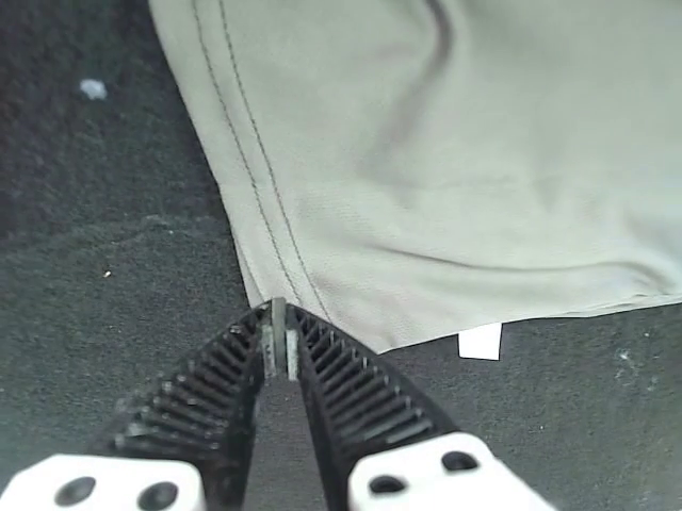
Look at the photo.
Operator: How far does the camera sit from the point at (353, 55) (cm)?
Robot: It's 16.2cm away.
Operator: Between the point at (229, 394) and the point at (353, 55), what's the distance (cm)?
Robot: Approximately 11.7cm.
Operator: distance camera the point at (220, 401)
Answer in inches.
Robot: Around 3.7in.
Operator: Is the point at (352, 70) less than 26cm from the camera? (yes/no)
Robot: Yes
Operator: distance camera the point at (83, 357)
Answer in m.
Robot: Its depth is about 0.203m.
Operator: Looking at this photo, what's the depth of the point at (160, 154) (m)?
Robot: It's about 0.166m away.
